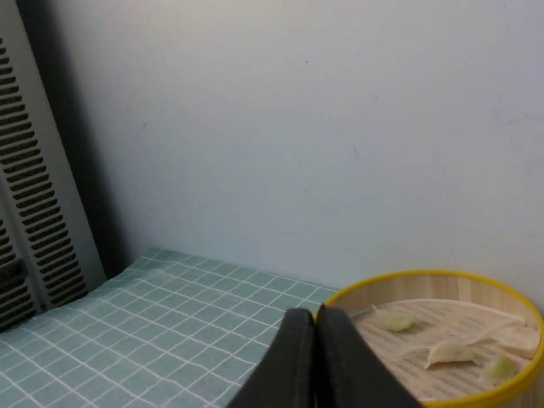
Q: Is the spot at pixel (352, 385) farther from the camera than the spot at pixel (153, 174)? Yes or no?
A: no
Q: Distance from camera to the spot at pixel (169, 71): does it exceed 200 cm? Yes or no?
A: no
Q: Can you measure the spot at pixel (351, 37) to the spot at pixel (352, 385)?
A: about 57 cm
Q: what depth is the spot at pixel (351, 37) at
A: about 59 cm
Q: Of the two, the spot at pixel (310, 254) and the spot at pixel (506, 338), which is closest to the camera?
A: the spot at pixel (506, 338)
